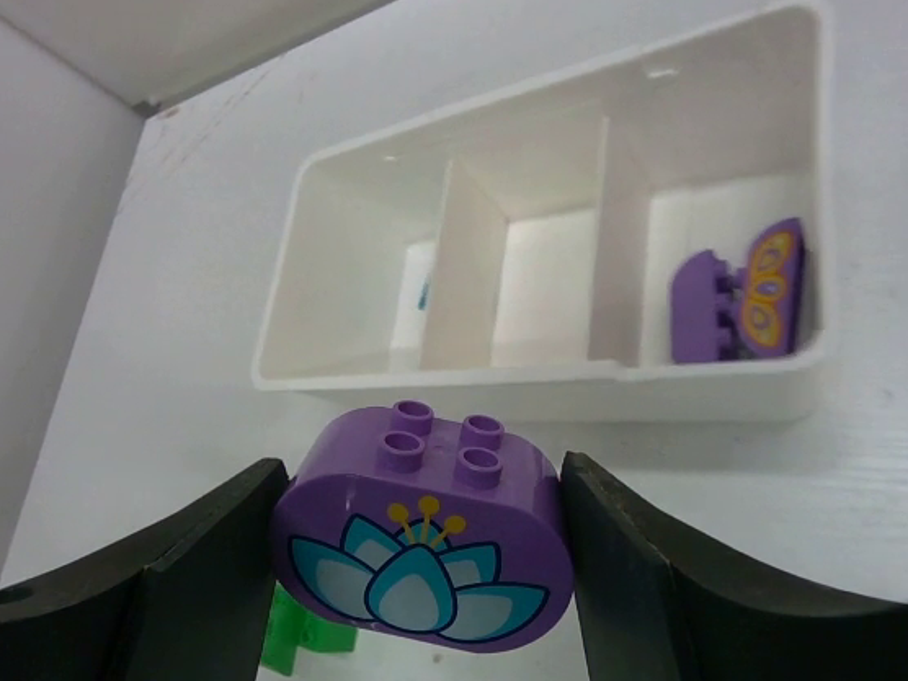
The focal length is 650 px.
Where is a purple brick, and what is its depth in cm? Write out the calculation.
Location: (417, 528)
Endpoints: (288, 491), (566, 554)
Span in the image = sqrt((566 - 288)**2 + (554 - 491)**2) = 285 px
Physical span ~ 5.3 cm
Distance from the camera = focal length * physical span / span in the image = 650 * 5.3 / 285 = 12.1 cm
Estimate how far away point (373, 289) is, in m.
0.40
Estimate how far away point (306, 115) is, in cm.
56.2
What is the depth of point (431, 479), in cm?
11.9
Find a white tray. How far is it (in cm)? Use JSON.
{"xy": [547, 201], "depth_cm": 36.2}
